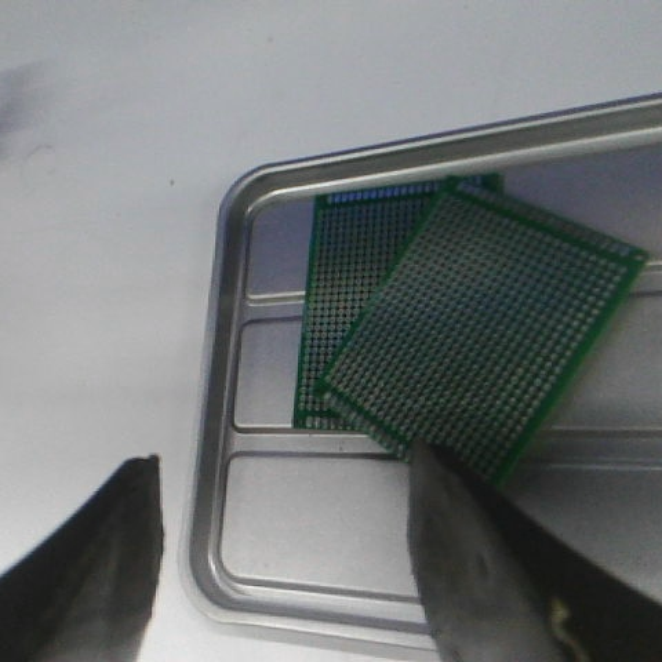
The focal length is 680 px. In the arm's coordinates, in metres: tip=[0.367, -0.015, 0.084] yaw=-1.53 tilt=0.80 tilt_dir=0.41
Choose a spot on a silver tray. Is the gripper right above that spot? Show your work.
Silver tray: pixel (295, 545)
Where the gripper would land: (397, 531)
Gap right in the picture ≈ -0.030 m
Gap up in the picture ≈ -0.002 m
Picture right, in the arm's axes = (cos(yaw), sin(yaw)) = (cos(-1.53), sin(-1.53)) = (0.041, -0.999)
Picture up, in the arm's axes = (-sin(yaw), cos(yaw)) = (0.999, 0.041)
Move = gap right × picture right + gap up × picture up = -0.030 × (0.041, -0.999) + (-0.002) × (0.999, 0.041) = (-0.003, 0.030) m
Goal = tip + move = (0.367, -0.015) + (-0.003, 0.030) = (0.364, 0.015) m
Distance to move = √((-0.003)² + 0.030²) = 0.030 m
Lined up (within 0.02 m)? 0.030 ≥ 0.02, so no
